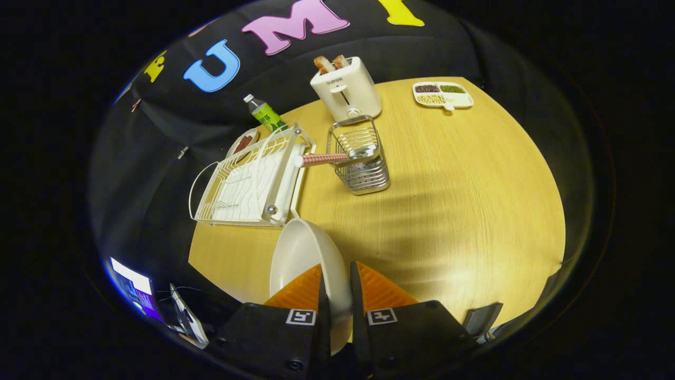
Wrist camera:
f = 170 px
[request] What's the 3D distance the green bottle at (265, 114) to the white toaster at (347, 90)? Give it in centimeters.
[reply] 27.4
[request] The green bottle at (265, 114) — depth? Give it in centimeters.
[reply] 42.5
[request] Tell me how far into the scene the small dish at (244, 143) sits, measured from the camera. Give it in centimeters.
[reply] 61.7
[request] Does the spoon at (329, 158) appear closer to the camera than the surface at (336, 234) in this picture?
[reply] Yes.
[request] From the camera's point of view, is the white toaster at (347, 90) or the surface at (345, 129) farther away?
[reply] surface at (345, 129)
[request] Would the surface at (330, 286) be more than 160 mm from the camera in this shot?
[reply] No.
